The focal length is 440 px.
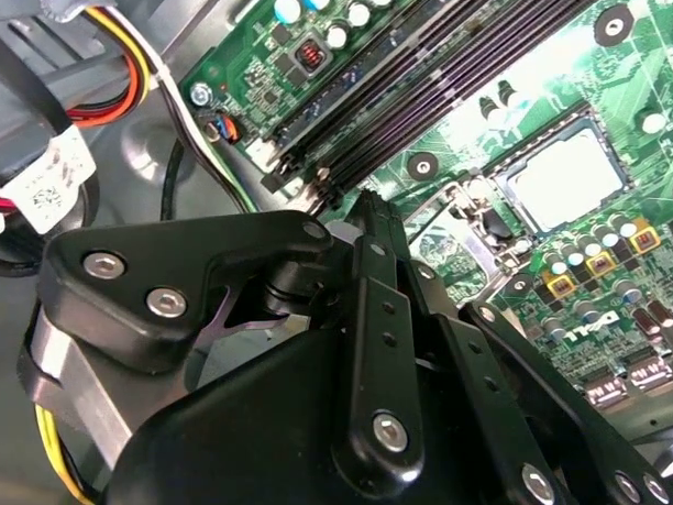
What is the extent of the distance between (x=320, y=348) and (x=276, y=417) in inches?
0.76

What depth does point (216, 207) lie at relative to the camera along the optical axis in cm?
19.2

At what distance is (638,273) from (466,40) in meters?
0.13

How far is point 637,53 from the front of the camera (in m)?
0.14

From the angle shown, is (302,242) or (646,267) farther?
(646,267)

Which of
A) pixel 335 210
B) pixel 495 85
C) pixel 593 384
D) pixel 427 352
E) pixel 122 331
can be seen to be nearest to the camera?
pixel 122 331

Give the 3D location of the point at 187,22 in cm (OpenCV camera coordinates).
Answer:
(-5.1, -7.8, 14.7)

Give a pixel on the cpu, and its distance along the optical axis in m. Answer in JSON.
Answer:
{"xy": [564, 183], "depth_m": 0.162}

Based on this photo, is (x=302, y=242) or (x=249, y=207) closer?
(x=302, y=242)

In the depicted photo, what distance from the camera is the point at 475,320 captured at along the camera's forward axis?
116 mm

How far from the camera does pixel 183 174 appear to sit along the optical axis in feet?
0.60

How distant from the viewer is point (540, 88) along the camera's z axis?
150mm

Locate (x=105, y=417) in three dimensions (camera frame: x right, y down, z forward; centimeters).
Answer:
(-3.5, 2.5, 6.6)

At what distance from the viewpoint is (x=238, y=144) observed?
0.17 meters

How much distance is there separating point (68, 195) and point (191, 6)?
85mm

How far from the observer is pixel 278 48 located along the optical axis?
0.476ft

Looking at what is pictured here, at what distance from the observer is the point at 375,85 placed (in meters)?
0.15
